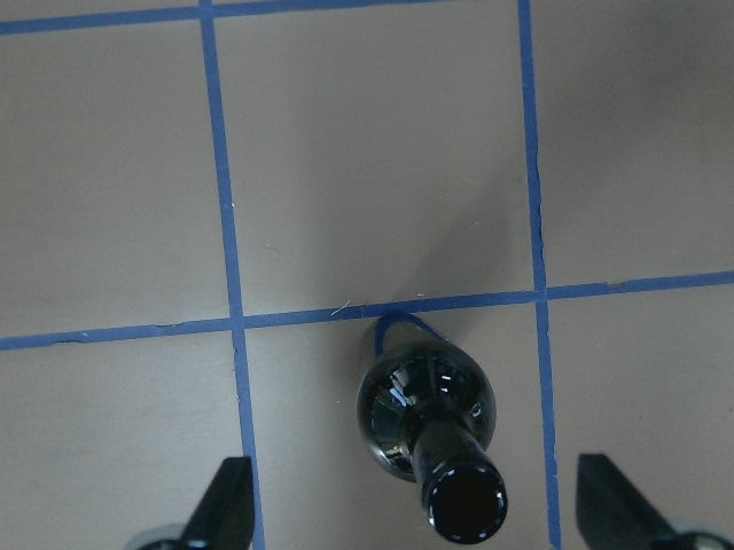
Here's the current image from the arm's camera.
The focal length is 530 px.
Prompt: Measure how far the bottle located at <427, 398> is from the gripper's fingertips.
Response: 9.0 centimetres

